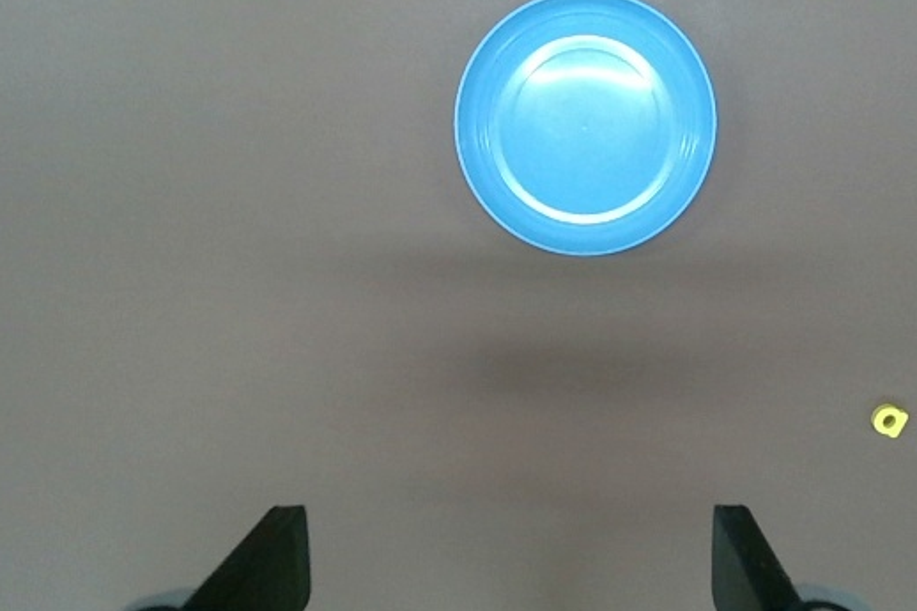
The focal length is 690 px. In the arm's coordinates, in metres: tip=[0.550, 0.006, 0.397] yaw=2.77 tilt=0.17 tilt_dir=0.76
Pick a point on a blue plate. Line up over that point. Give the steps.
Blue plate: at (583, 101)
Spot straight below the gripper: (577, 221)
Offset right in the image ≈ 0.005 m
Offset up in the image ≈ 0.093 m
Image right, in the arm's axes = (cos(yaw), sin(yaw)) = (cos(2.77), sin(2.77)) = (-0.932, 0.363)
Image up, in the arm's axes = (-sin(yaw), cos(yaw)) = (-0.363, -0.932)
Move = offset right × image right + offset up × image up = 0.005 × (-0.932, 0.363) + 0.093 × (-0.363, -0.932) = (-0.038, -0.085) m
Goal = tip + move = (0.550, 0.006) + (-0.038, -0.085) = (0.512, -0.079) m
Length of the move = √((-0.038)² + (-0.085)²) = 0.093 m
Lined up before the move (within 0.02 m)? 0.093 ≥ 0.02, so no
